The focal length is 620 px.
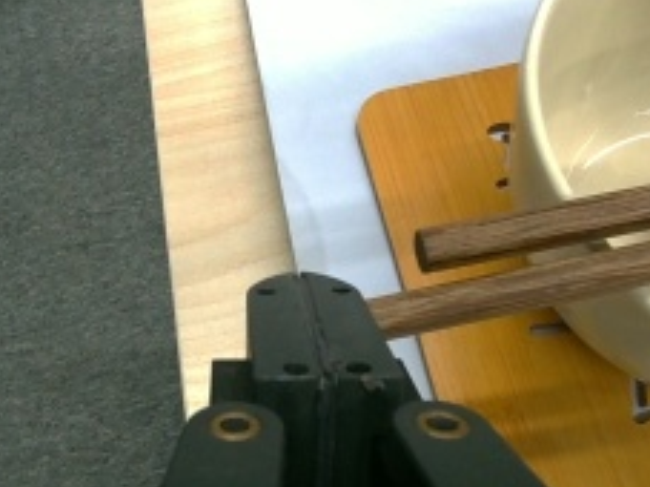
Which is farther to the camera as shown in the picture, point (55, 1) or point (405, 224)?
point (55, 1)

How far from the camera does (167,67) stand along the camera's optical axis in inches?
9.70

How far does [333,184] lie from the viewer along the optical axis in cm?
19.8

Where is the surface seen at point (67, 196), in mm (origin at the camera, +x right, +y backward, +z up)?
(-413, -958, 76)

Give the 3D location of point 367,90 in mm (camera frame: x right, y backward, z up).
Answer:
(14, -215, 51)

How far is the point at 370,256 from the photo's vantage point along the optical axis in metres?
0.187

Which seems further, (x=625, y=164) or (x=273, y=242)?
(x=273, y=242)

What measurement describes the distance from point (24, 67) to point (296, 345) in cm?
117.9

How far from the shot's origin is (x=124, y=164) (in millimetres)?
984

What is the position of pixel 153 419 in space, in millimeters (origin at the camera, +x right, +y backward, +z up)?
(-231, -801, -237)

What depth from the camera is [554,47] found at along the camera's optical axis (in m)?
0.146

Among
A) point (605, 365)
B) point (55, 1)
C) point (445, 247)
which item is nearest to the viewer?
point (445, 247)

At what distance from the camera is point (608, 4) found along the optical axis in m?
0.156

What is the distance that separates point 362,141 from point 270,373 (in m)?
0.134

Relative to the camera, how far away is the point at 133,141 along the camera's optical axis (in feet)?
3.298

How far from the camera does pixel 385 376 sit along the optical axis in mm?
79

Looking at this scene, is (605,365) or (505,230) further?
(605,365)

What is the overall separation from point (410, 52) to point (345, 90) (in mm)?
27

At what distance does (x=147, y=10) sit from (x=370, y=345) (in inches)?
8.77

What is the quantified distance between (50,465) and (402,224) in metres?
0.762

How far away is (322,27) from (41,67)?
1021 millimetres

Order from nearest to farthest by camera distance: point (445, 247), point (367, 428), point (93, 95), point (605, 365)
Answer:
point (367, 428) → point (445, 247) → point (605, 365) → point (93, 95)

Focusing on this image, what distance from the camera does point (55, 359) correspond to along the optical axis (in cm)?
83.7
